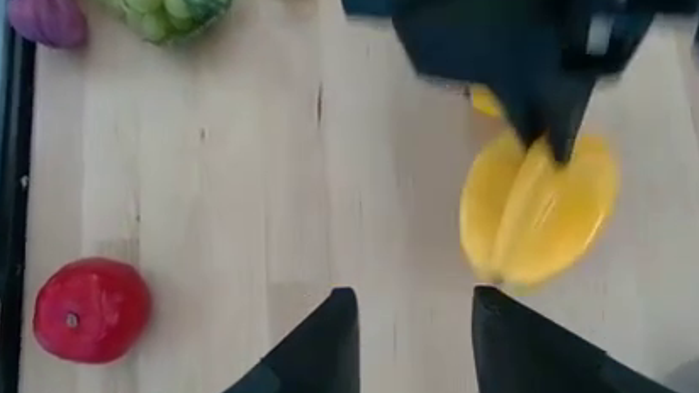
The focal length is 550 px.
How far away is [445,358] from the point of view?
331 mm

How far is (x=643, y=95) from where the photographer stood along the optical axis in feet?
1.14

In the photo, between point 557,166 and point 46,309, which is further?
point 46,309

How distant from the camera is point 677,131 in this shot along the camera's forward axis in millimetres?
339

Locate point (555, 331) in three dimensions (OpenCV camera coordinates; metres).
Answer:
(0.031, 0.021, 0.081)

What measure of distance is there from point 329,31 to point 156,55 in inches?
5.34

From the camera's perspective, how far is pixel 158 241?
388mm

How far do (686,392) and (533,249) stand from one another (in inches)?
5.26

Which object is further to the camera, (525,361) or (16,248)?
(16,248)

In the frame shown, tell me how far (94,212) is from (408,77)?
247 mm

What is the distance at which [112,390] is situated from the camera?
1.204 feet

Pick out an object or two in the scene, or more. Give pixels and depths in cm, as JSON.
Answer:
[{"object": "red apple", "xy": [90, 310], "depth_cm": 32.6}, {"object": "yellow fruit", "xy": [538, 209], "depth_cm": 27.1}]

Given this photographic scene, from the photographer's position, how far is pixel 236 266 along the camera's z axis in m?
0.37

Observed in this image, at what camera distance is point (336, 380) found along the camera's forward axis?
0.07m

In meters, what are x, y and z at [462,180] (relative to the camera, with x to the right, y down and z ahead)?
(0.074, -0.010, 0.358)

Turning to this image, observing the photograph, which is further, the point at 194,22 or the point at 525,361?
the point at 194,22

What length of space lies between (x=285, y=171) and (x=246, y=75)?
8.2 centimetres

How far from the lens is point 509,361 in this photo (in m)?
0.08
